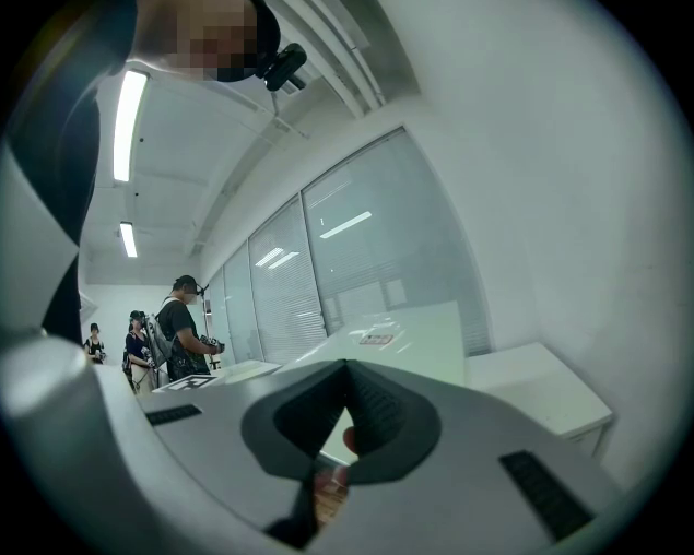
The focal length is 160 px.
<question>Does the spot at column 423, row 256 or the spot at column 291, row 150 sit farther from the camera? Tell me briefly.</question>
<answer>It would be the spot at column 291, row 150.</answer>
<question>How far away does the spot at column 328, row 193 sit from the point where this was shot? Tell me briefly.</question>
<answer>Close to 125.1 centimetres.</answer>
<question>Depth of the spot at column 407, row 137 from the viewer? Tell me briefly.</question>
<answer>Approximately 91.6 centimetres.</answer>
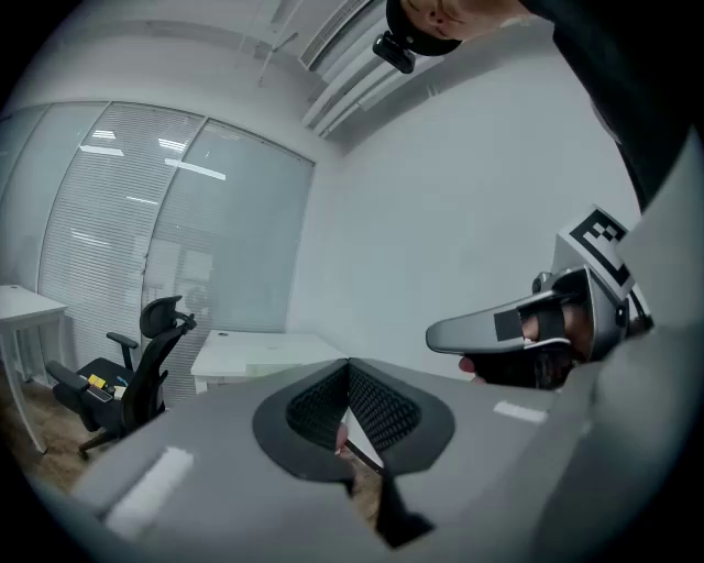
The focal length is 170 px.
<question>Does the spot at column 348, row 130 or the spot at column 472, row 201 sit farther from the camera? Tell me briefly.</question>
<answer>It would be the spot at column 348, row 130.</answer>
<question>How far away does the spot at column 377, row 245 sit from the point where this was shot? Tell me briefly.</question>
<answer>Close to 104.6 centimetres.</answer>
<question>Depth of the spot at column 348, row 266 from the viewer? Tell me briefly.</question>
<answer>Approximately 122.0 centimetres.</answer>
